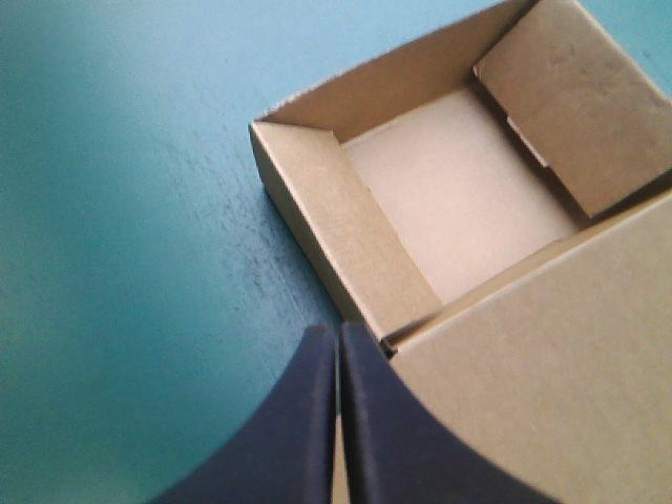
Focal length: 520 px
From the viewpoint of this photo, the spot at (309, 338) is 108 millimetres away.
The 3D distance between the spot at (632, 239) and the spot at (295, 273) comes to 249 millimetres.
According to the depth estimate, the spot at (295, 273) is 441 millimetres from the camera.
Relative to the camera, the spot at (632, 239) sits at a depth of 298 millimetres.
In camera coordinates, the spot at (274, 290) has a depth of 435 millimetres.
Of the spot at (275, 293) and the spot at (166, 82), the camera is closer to the spot at (275, 293).
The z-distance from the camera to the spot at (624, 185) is 389 millimetres.
